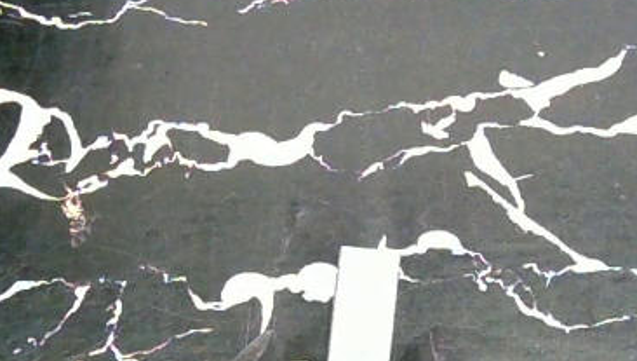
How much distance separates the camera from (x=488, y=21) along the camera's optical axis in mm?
186

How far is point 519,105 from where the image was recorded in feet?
0.576

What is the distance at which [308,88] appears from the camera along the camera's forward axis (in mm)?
181

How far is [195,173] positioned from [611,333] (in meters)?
0.097

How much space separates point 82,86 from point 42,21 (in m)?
0.022

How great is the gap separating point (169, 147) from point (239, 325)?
0.045 meters

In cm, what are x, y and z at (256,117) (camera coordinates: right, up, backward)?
(-1.4, 1.4, -17.8)

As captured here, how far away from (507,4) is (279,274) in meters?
0.088

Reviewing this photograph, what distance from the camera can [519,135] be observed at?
0.172m

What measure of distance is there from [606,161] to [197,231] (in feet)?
0.305

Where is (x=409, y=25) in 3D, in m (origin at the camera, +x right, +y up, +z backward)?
(0.023, 0.037, -0.187)

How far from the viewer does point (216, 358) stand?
15.4 centimetres

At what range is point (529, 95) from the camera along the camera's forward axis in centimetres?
17.7

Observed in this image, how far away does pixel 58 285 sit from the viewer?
0.163 meters

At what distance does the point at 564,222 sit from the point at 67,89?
0.118 meters

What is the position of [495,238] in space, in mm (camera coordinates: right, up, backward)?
(39, -13, -161)

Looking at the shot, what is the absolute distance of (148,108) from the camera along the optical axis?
0.592 ft

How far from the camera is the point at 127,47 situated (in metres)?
0.188
